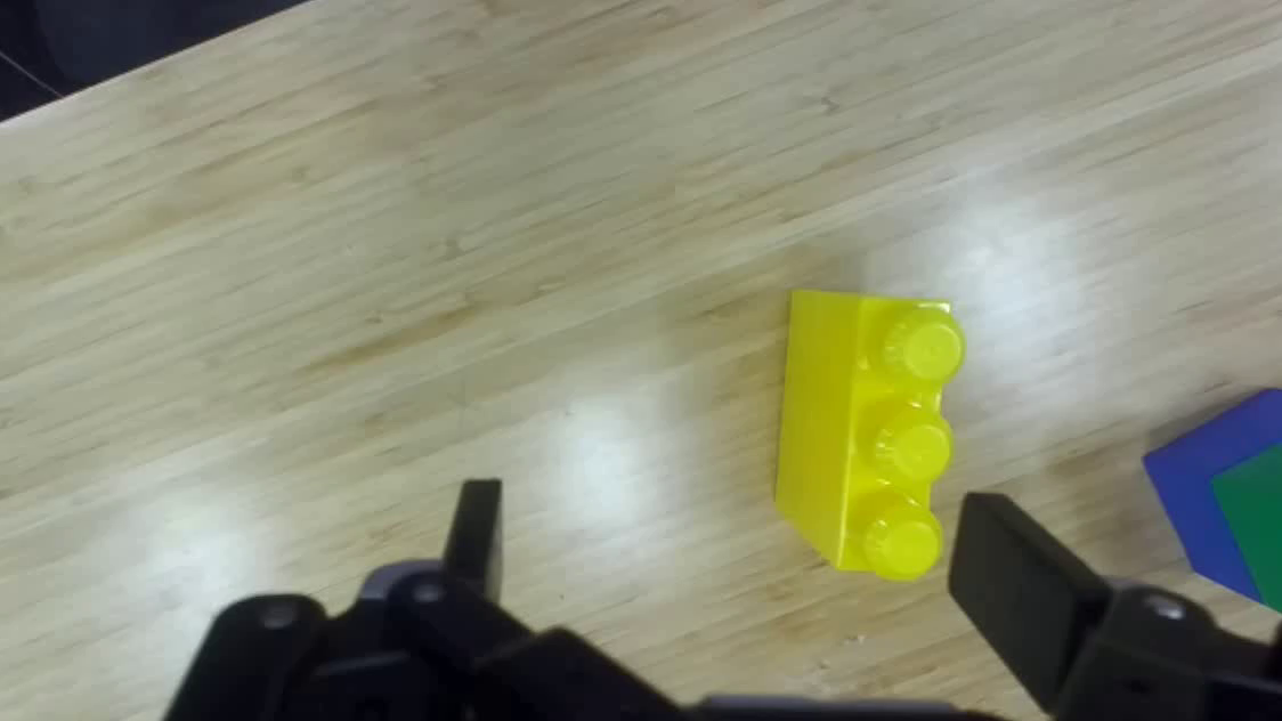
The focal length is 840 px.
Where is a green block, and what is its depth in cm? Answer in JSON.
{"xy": [1265, 486], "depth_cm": 31.1}
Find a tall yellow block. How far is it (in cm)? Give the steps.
Pixel: (875, 346)
Edge pixels: (855, 569), (880, 297)
Span in the image = sqrt((880 - 855)**2 + (569 - 297)**2) = 273 px
Physical span ~ 9.4 cm
Depth = focal length * physical span / span in the image = 840 * 9.4 / 273 = 28.9 cm
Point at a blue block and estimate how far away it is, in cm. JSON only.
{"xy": [1271, 420], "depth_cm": 34.5}
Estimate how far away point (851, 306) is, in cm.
28.5
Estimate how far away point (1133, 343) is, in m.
0.359
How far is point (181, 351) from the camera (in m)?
0.351
